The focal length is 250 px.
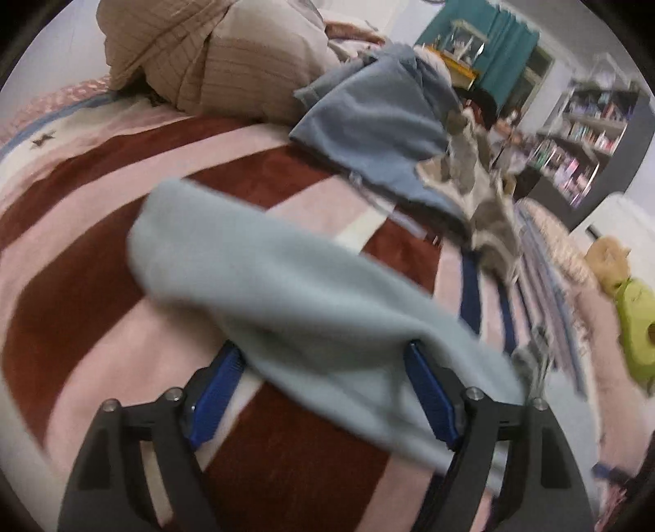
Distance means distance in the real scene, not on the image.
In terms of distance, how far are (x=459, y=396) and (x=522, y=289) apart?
1.300ft

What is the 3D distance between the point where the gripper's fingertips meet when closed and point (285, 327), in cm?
3.4

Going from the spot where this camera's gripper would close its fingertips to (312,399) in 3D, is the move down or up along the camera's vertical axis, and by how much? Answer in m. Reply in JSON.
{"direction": "down", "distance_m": 0.023}

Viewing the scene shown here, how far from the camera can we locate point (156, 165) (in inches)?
6.65

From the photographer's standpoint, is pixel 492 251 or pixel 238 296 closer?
pixel 238 296

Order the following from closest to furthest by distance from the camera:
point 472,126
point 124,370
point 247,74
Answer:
1. point 124,370
2. point 247,74
3. point 472,126

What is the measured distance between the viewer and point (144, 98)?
0.249 m

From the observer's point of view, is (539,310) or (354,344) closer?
(354,344)

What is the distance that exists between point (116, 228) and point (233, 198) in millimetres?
94

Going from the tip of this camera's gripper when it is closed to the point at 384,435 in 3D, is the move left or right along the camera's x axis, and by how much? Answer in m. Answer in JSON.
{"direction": "right", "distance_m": 0.030}

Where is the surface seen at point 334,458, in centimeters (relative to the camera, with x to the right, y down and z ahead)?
(0.4, 8.6, 9.4)

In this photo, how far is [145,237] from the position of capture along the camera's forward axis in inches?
4.17

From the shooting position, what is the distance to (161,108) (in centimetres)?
24.2

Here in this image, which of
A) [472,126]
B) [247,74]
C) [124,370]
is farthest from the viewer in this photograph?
[472,126]

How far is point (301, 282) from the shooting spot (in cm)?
10.7

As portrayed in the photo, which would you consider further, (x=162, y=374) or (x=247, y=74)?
(x=247, y=74)

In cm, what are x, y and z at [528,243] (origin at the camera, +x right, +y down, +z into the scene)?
(64.9, -10.1, 60.1)

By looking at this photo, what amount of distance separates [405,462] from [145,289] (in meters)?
0.165

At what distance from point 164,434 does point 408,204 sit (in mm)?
323

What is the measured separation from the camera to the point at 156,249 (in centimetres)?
10.4

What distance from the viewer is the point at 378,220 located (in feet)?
0.811

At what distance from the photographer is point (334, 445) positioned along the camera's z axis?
99 millimetres

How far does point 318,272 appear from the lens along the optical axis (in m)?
0.113

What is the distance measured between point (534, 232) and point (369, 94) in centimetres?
99.1

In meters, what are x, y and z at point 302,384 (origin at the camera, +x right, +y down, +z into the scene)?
(-0.011, 0.051, 0.110)

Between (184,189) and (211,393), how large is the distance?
9.9 cm

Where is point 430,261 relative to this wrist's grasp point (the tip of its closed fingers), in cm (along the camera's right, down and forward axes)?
(10.8, -4.9, 11.3)
